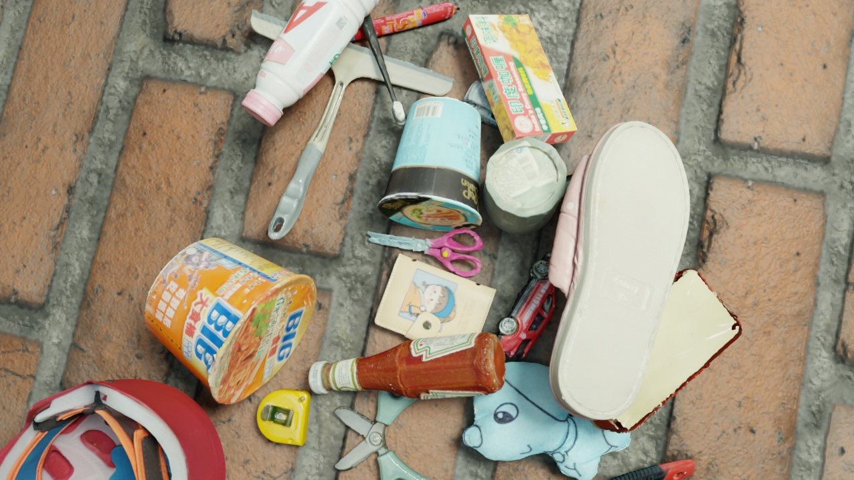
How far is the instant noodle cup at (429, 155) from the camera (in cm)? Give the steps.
Opposite edges: (432, 96), (432, 231)
Physical size parallel to the image plane ≈ 14.3 cm
Size in the image = 231 − 96 = 135 px
Focal length ≈ 610 px
Depth = focal length × physical size ÷ size in the image = 610 × 14.3 ÷ 135 = 64.6 cm
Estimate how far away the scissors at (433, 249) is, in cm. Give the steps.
Opposite edges: (368, 231), (478, 273)
Physical size parallel to the image plane ≈ 12.9 cm
Size in the image = √((478 − 368)² + (273 − 231)²) = 118 px
Depth = focal length × physical size ÷ size in the image = 610 × 12.9 ÷ 118 = 66.7 cm
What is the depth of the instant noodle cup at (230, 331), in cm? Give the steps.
Opposite edges: (175, 255), (281, 368)
Physical size parallel to the image plane ≈ 15.9 cm
Size in the image = √((281 − 175)² + (368 − 255)²) = 155 px
Depth = focal length × physical size ÷ size in the image = 610 × 15.9 ÷ 155 = 62.6 cm
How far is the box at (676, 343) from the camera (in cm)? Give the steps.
Opposite edges: (699, 272), (610, 430)
Physical size parallel to the image plane ≈ 17.7 cm
Size in the image = √((699 − 610)² + (430 − 272)²) = 181 px
Depth = focal length × physical size ÷ size in the image = 610 × 17.7 ÷ 181 = 59.7 cm
